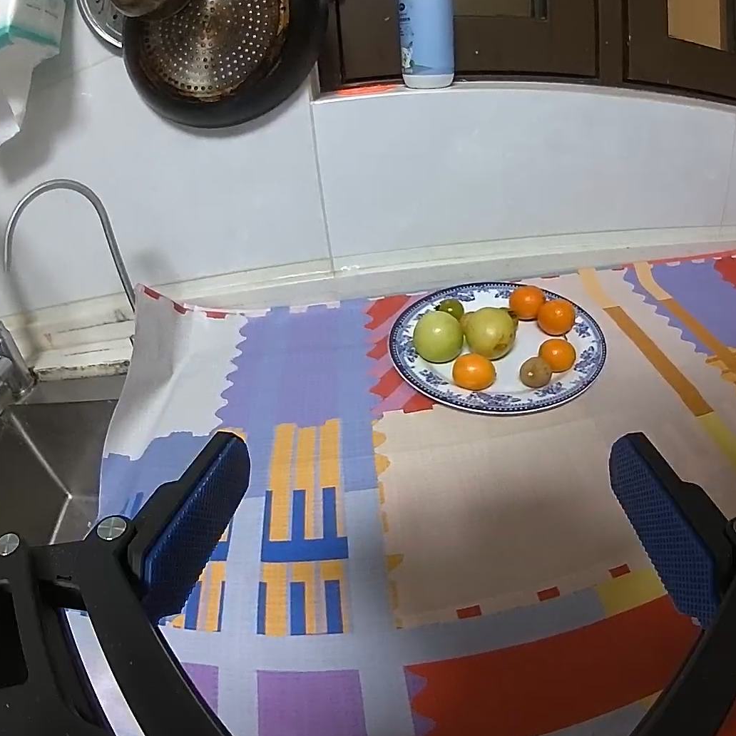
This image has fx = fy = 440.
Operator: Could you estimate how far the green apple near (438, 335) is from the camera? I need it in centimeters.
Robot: About 41.1 cm from the camera.
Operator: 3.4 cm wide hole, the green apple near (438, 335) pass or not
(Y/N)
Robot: N
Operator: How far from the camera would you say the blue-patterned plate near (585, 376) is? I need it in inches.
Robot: Close to 15.0 in.
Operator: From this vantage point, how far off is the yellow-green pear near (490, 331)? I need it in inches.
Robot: I'd estimate 16.0 in.
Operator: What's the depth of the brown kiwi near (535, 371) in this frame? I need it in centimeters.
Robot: 37.8 cm, roughly.
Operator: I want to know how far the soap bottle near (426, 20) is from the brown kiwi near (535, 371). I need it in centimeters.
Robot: It comes to 37.4 cm.
